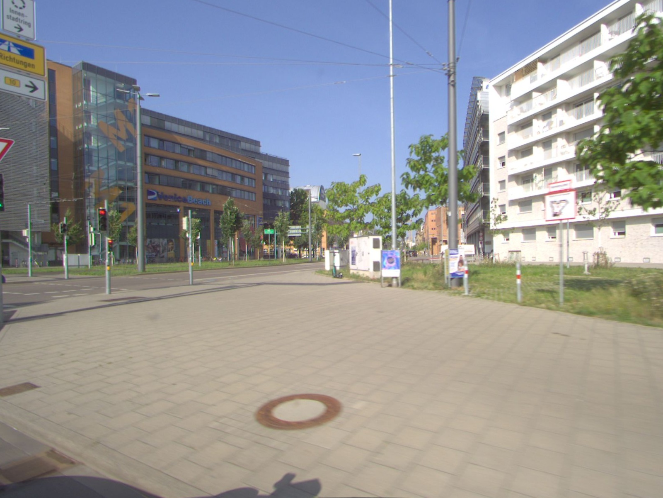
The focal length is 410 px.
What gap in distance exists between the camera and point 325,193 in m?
24.3

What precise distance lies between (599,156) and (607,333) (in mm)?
4703

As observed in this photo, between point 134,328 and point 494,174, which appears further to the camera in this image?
point 494,174

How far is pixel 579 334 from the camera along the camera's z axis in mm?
5922

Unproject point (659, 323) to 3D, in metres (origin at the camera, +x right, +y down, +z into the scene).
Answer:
(5.56, 1.22, 6.53)

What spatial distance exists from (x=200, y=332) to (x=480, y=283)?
10.9m

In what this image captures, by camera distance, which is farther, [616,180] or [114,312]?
[114,312]

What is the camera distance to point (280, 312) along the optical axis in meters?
9.03

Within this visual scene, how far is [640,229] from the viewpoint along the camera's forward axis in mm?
31728

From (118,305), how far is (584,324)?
36.4ft

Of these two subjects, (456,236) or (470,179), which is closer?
(456,236)

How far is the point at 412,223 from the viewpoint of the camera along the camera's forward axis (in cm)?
3218

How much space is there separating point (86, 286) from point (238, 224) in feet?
67.9

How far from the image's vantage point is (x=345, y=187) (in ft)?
81.4

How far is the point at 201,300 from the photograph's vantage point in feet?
39.0

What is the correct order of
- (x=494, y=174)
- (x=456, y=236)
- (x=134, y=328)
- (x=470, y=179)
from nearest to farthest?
1. (x=134, y=328)
2. (x=456, y=236)
3. (x=470, y=179)
4. (x=494, y=174)

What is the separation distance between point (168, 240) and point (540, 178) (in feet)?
211

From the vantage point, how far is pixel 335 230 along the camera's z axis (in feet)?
81.3

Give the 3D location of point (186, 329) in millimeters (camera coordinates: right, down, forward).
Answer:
(-2587, 1386, 7437)

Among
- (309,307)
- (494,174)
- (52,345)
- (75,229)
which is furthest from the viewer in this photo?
(75,229)

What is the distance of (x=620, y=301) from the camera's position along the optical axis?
752 centimetres

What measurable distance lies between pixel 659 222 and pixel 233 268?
34487 mm

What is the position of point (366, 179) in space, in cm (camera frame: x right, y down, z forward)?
(221, -418, 2556)
